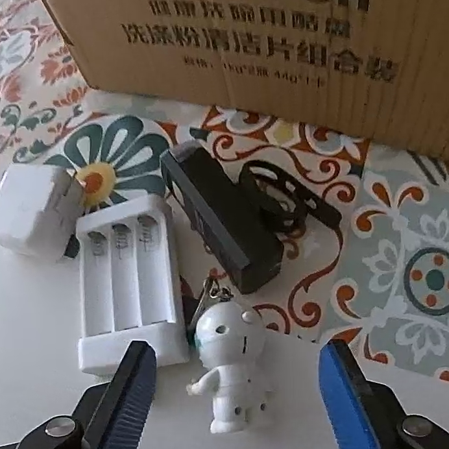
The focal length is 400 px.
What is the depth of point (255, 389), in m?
0.143
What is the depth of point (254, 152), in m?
0.207
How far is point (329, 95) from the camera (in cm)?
17.8
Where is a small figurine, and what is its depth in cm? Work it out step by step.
Position in the image: (228, 333)
Edge pixels: (221, 302), (233, 432)
Apparent size = sqrt((233 - 221)**2 + (432 - 302)**2) = 131 px
True size ~ 4.9 cm
Distance = focal length * true size / apparent size = 400 * 4.9 / 131 = 15.0 cm
